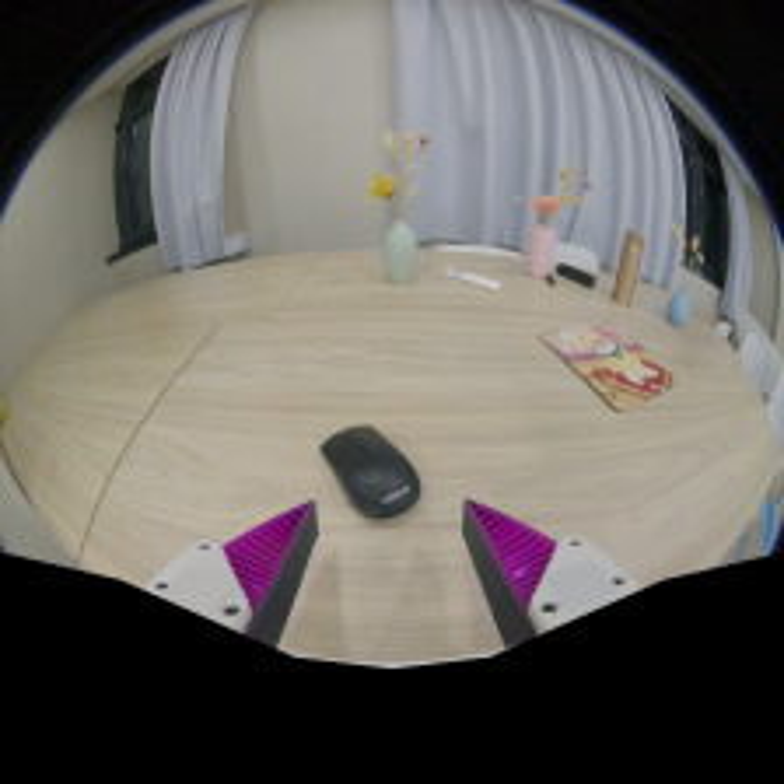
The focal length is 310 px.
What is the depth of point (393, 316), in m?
0.512
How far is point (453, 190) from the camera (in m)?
1.050
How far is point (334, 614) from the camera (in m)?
0.173
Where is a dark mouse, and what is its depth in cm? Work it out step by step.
Location: (372, 474)
Edges: (345, 486), (400, 456)
Span in pixels = √((400 − 345)² + (486 − 456)²) = 63 px
Real span ≈ 5.1 cm
Distance = focal length × real span / span in pixels = 310 × 5.1 / 63 = 25.1 cm
